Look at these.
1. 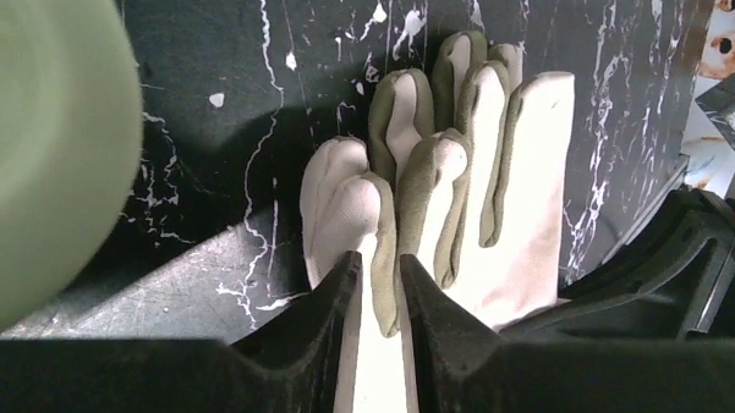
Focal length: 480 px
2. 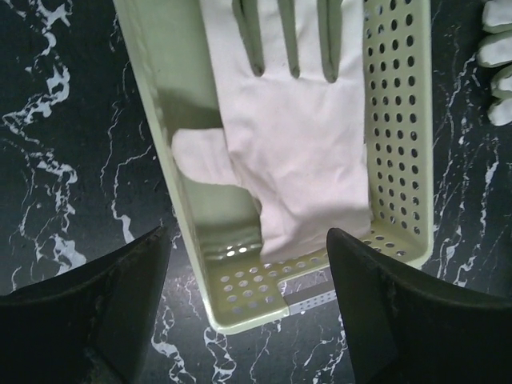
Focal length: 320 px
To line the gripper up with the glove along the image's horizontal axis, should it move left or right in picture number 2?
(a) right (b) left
(a) right
